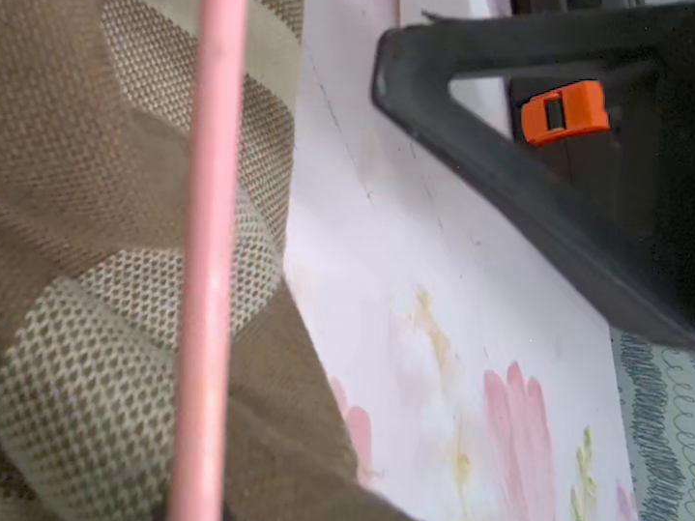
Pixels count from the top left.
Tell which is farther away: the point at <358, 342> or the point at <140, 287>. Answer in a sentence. The point at <358, 342> is more distant.
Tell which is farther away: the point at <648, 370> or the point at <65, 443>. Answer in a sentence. The point at <648, 370> is more distant.
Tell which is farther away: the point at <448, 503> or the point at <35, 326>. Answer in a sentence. The point at <448, 503> is more distant.
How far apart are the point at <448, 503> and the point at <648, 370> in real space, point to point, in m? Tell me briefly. Best guess: 0.463 m.
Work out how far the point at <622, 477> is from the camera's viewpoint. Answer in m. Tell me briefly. 0.623 m or so.
